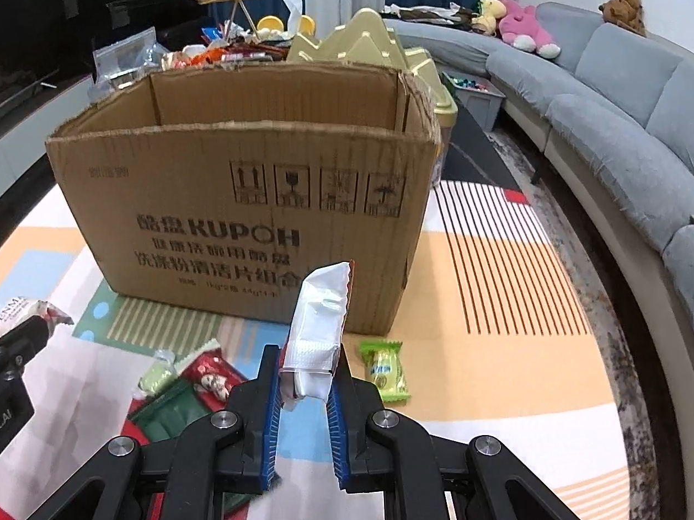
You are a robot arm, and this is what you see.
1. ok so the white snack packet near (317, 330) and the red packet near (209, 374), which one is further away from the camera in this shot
The red packet.
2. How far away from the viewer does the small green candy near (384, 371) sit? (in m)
0.205m.
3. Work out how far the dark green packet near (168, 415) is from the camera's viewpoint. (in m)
0.189m.
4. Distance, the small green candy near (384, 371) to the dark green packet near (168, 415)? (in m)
0.141m.
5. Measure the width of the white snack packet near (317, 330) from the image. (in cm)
1.6cm.
